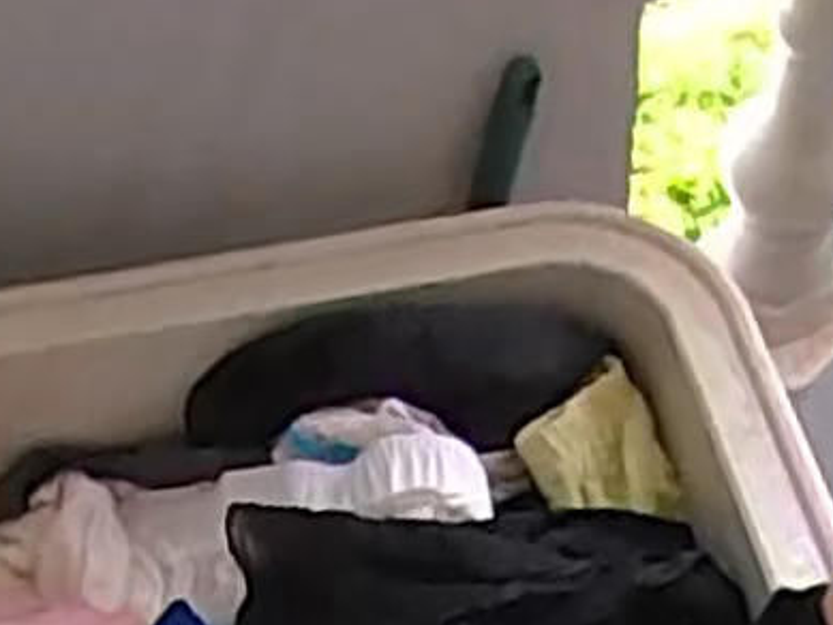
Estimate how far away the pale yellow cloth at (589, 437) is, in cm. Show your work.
Endpoints: (594, 373), (682, 514)
Physical size ≈ 8.6 cm
Size in the image = √((682 - 594)² + (514 - 373)²) = 166 px
Focal length ≈ 1630 px
Distance = focal length · physical size / size in the image = 1630 · 8.6 / 166 = 84.4 cm
